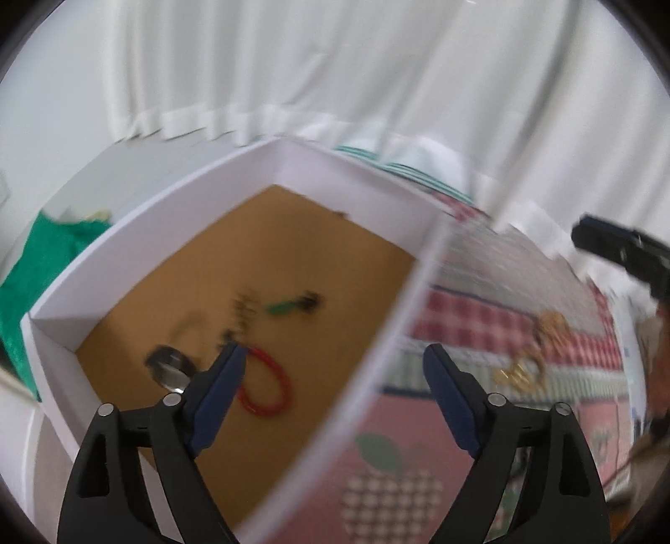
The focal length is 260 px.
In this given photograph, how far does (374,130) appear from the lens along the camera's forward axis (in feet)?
1.71

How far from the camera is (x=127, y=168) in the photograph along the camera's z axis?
456mm

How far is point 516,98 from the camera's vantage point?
331 mm

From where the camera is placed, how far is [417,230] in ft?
1.20

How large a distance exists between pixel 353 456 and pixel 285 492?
0.398 ft

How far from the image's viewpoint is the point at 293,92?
1.425ft

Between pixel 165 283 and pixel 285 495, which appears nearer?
pixel 285 495

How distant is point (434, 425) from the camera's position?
24.4 cm

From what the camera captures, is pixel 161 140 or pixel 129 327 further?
pixel 161 140

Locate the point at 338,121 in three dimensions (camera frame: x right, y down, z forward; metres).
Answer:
(0.011, -0.342, 0.493)

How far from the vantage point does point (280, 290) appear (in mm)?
318

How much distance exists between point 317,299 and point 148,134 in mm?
766

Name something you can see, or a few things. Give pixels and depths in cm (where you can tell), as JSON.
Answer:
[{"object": "green bag", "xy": [38, 268]}, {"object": "white-walled box", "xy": [147, 218], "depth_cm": 24.5}, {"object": "red bead bracelet", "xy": [268, 389]}, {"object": "brown bead string", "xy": [243, 314]}]

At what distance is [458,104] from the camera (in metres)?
0.43

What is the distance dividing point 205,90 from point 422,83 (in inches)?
19.55

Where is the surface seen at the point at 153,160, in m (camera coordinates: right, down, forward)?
(-0.450, -0.292, 0.484)

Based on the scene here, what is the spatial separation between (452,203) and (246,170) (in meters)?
0.44

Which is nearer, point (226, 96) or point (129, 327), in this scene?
point (129, 327)
